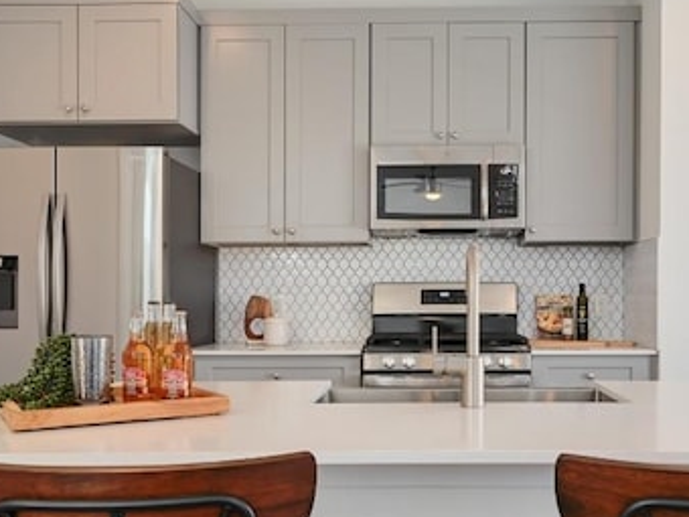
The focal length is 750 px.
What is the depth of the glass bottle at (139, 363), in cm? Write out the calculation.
Opposite edges: (136, 316), (136, 400)
Actual size ~ 18.0 cm
Size in the image = 400 - 316 = 84 px
Distance from the camera = focal length * actual size / size in the image = 750 * 18.0 / 84 = 160.7 cm
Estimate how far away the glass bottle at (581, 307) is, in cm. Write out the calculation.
Opposite edges: (582, 282), (582, 340)
Actual size ~ 29.5 cm
Size in the image = 340 - 282 = 58 px
Distance from the camera = focal length * actual size / size in the image = 750 * 29.5 / 58 = 381.5 cm
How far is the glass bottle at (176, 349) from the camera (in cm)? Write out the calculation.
Opposite edges: (176, 311), (175, 399)
Actual size ~ 19.4 cm
Size in the image = sqrt((176 - 175)**2 + (399 - 311)**2) = 88 px
Distance from the camera = focal length * actual size / size in the image = 750 * 19.4 / 88 = 165.3 cm
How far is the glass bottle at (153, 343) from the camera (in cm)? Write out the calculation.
Opposite edges: (153, 301), (153, 396)
Actual size ~ 20.9 cm
Size in the image = 396 - 301 = 95 px
Distance from the camera = focal length * actual size / size in the image = 750 * 20.9 / 95 = 165.0 cm
